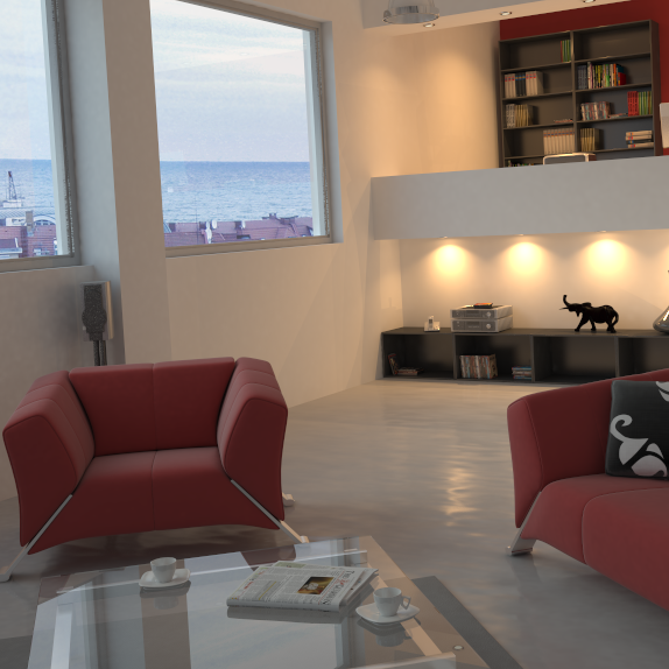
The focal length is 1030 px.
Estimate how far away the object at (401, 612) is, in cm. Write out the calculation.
Opposite edges: (355, 610), (420, 610)
Physical size ≈ 17.8 cm
Size in the image = 420 − 355 = 65 px
Distance = focal length × physical size / size in the image = 1030 × 17.8 / 65 = 282.1 cm
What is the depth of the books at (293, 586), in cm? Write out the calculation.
Opposite edges: (227, 603), (376, 570)
Physical size ≈ 45.5 cm
Size in the image = √((376 − 227)² + (603 − 570)²) = 153 px
Distance = focal length × physical size / size in the image = 1030 × 45.5 / 153 = 306.3 cm
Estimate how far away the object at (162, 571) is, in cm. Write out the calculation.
Opposite edges: (138, 580), (189, 574)
Physical size ≈ 16.1 cm
Size in the image = √((189 − 138)² + (580 − 574)²) = 51 px
Distance = focal length × physical size / size in the image = 1030 × 16.1 / 51 = 325.2 cm
